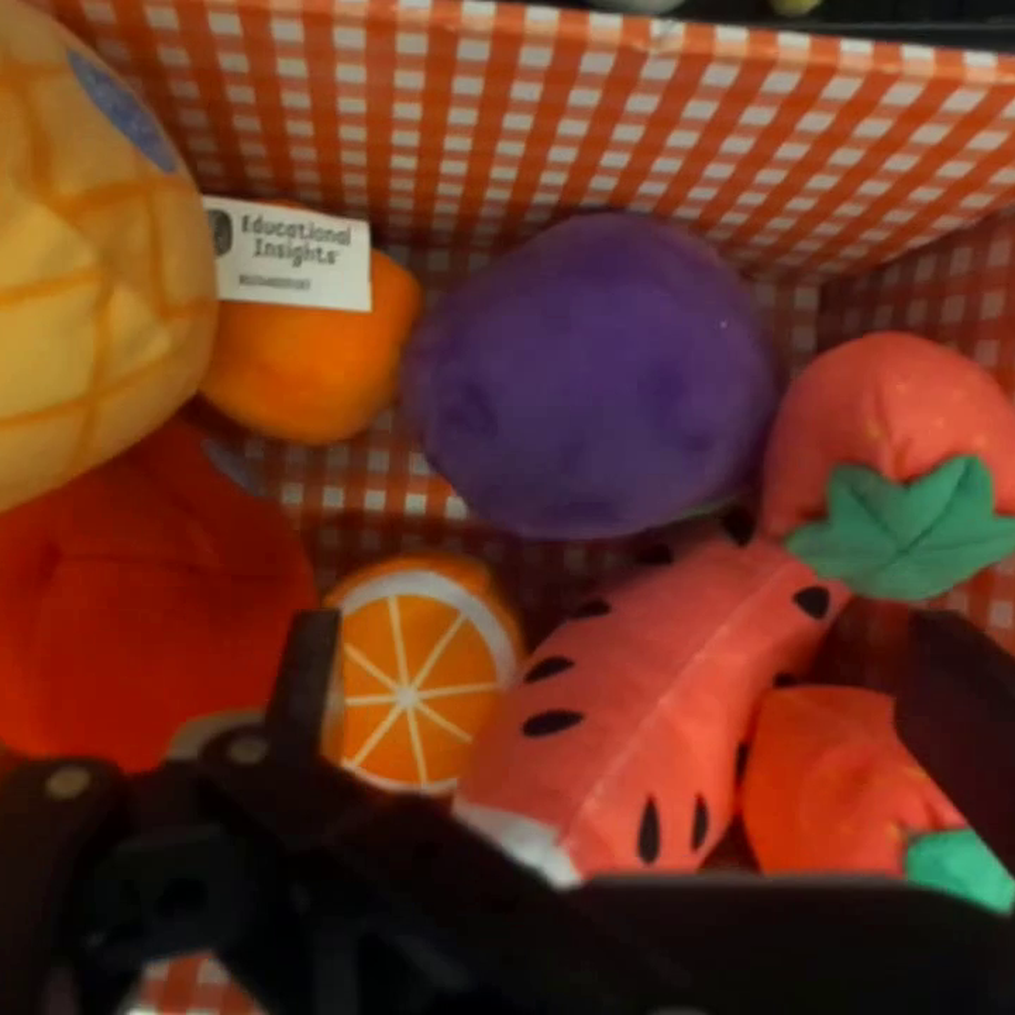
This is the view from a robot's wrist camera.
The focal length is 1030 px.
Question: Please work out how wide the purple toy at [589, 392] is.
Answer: 2.9 inches.

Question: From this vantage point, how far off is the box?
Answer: 8.4 inches.

